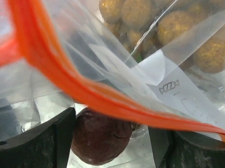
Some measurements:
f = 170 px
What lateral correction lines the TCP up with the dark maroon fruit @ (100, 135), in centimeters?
0.7 centimetres to the left
